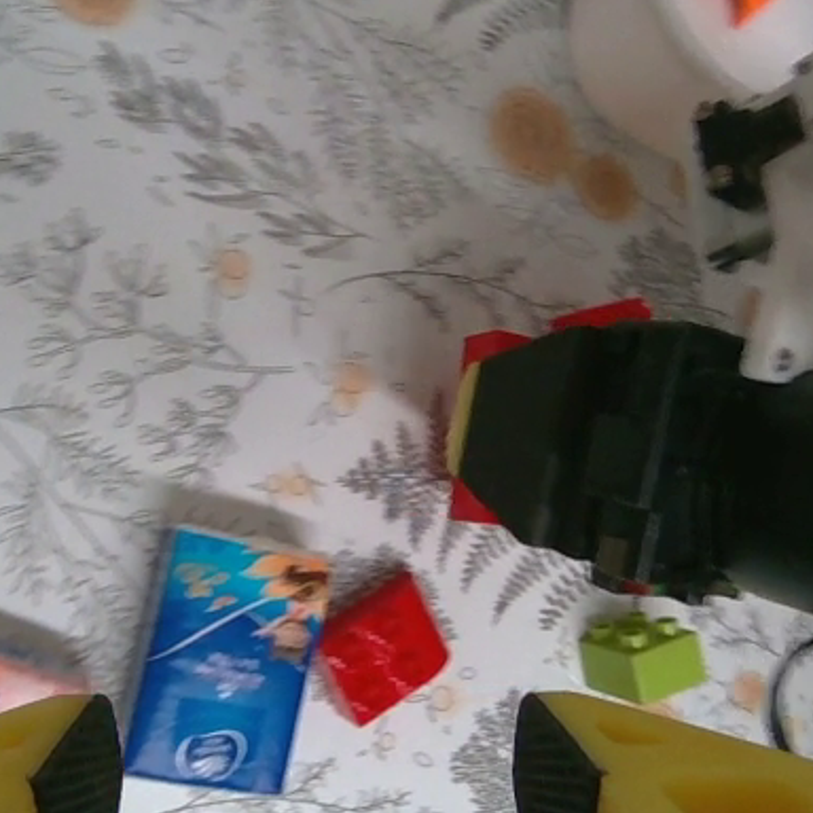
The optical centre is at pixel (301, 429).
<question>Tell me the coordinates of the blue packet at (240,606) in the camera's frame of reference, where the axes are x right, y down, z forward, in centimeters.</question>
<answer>(-1.9, 5.4, 25.0)</answer>
